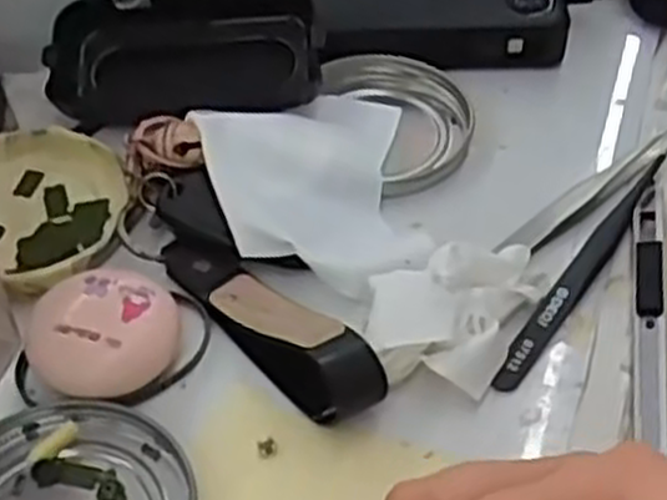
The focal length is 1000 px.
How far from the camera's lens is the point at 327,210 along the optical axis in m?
0.384

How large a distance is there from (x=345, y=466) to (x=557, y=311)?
95mm

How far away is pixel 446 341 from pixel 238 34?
0.591 feet

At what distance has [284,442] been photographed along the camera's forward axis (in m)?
0.324

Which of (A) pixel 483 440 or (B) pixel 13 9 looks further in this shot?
(B) pixel 13 9

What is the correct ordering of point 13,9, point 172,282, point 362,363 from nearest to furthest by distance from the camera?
point 362,363, point 172,282, point 13,9

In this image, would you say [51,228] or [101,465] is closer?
[101,465]

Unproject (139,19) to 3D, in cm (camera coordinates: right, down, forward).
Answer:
(-8.2, -9.8, 43.7)

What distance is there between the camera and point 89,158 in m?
0.407

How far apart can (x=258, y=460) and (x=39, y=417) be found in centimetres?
7.3

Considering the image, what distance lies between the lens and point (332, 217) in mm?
382

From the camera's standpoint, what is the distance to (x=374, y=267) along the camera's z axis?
14.11 inches

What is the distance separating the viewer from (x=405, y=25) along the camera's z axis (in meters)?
0.437

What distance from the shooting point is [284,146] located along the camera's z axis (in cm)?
39.8

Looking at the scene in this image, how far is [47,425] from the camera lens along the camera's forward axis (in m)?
0.328

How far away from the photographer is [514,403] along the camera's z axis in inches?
13.05

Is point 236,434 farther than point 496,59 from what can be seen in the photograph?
No

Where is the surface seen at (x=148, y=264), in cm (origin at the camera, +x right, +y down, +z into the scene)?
(-6.6, 0.6, 36.8)

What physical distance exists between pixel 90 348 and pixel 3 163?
12.4 cm

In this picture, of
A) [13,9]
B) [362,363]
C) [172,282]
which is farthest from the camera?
[13,9]

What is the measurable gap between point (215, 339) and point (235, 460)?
50 mm

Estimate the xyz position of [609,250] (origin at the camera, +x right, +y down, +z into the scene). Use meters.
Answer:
(0.104, 0.000, 0.371)

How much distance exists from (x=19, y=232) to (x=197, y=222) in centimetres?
7.3
